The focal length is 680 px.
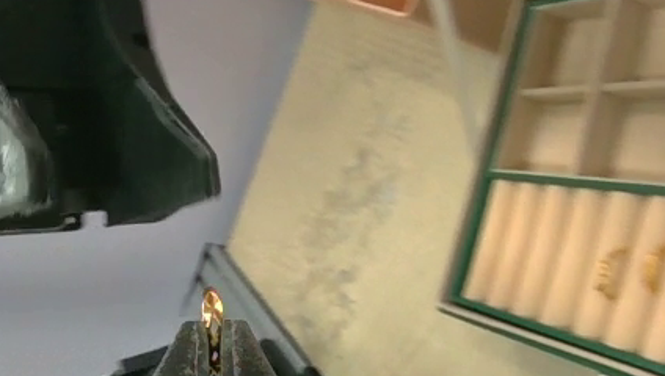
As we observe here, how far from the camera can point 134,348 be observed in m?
0.778

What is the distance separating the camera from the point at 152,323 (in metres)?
0.778

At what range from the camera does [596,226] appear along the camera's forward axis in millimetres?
307

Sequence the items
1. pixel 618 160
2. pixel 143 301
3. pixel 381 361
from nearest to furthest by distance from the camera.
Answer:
pixel 618 160 → pixel 381 361 → pixel 143 301

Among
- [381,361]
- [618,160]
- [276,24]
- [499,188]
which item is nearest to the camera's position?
[618,160]

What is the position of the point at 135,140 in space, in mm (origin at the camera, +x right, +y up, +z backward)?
(-65, 16, -220)

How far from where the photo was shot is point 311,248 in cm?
60.1

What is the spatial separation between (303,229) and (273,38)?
0.217 m

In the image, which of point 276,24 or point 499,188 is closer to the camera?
point 499,188

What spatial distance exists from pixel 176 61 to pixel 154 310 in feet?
0.951

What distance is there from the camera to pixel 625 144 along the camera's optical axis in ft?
1.057

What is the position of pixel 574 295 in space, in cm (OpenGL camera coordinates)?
(10.1, -4.7, -30.6)

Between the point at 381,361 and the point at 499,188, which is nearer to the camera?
the point at 499,188

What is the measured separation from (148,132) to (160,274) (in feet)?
1.899

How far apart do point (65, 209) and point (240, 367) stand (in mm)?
156

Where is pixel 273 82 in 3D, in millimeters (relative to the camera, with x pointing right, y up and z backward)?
(-65, 110, -732)

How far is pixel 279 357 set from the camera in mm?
589

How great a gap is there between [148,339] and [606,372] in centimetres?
60.7

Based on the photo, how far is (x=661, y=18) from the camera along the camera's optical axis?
32.2 centimetres

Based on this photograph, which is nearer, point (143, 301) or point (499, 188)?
point (499, 188)

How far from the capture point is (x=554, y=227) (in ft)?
1.061

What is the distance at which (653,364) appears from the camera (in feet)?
0.877
